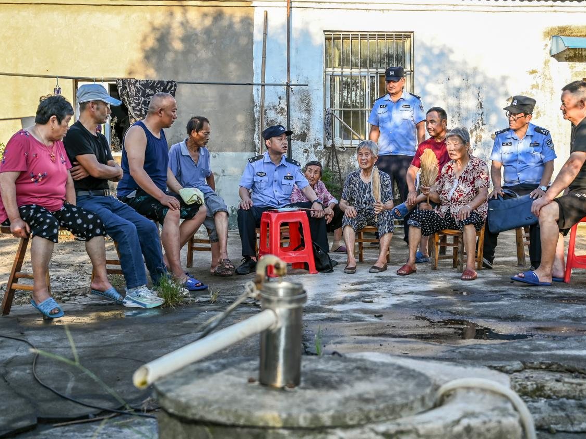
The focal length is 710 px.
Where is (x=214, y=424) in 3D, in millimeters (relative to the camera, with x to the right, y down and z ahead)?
(-206, 538, 1862)

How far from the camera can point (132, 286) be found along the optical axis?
17.5 feet

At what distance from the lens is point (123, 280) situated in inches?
258

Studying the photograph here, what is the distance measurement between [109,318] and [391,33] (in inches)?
339

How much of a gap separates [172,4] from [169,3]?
5cm

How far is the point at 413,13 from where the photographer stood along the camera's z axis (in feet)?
39.1

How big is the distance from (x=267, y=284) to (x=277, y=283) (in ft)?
0.12

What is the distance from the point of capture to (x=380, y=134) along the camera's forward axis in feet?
28.5

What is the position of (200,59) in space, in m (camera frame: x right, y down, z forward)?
(-1.55, -2.69, 11.97)

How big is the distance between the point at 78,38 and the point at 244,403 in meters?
11.2

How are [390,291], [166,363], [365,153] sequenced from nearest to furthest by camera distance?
[166,363] → [390,291] → [365,153]

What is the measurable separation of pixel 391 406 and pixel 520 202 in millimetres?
5270

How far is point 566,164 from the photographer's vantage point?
5.93 metres

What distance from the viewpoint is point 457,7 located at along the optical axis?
39.1ft

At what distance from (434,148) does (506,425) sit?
5919 mm

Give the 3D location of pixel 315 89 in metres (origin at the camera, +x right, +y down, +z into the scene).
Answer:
(0.38, -2.19, 11.99)

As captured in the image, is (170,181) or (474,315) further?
(170,181)

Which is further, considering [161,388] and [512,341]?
[512,341]

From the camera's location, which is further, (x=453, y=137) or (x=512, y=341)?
(x=453, y=137)

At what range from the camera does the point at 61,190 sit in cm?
507

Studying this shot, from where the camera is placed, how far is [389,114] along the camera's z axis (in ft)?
28.2

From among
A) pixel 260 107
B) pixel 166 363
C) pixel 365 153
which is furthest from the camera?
pixel 260 107

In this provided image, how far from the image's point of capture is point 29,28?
11915mm
